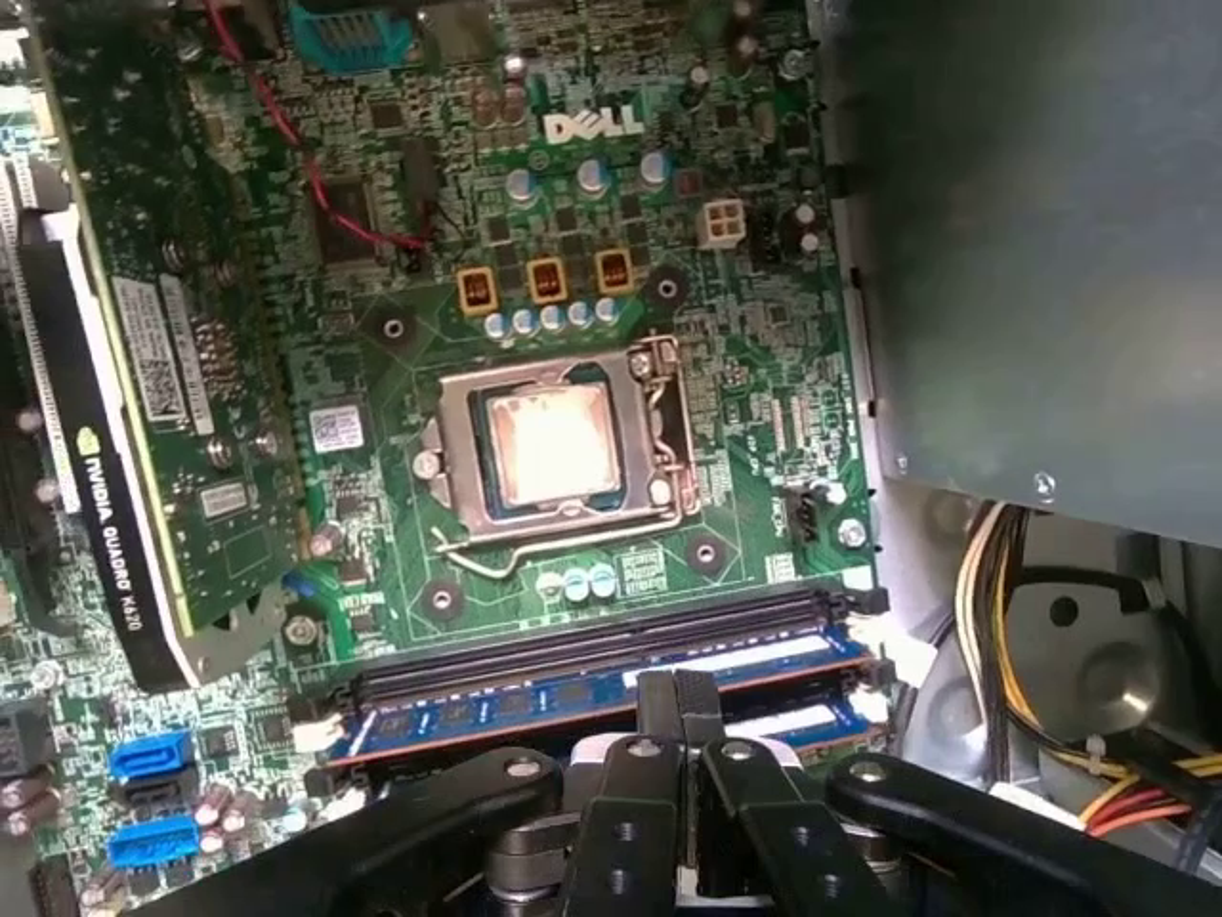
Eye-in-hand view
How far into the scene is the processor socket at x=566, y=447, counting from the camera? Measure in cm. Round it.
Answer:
It's about 21 cm away.
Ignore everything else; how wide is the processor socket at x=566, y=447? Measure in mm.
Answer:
51 mm or so.
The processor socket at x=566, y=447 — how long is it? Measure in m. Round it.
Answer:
Probably 0.08 m.
